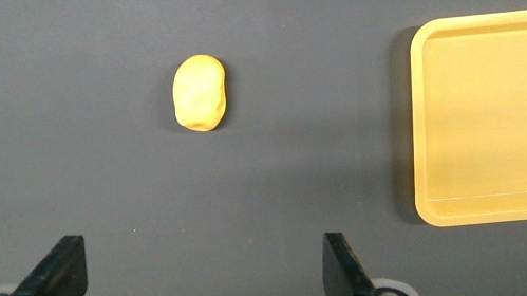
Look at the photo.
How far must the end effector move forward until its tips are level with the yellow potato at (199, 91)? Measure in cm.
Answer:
Still 32.4 cm.
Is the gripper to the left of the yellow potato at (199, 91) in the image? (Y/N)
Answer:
N
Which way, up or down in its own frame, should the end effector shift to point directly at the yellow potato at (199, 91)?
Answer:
It's up in the gripper's frame.
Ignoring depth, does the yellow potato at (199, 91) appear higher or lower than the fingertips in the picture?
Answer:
The yellow potato at (199, 91) is higher in the picture.
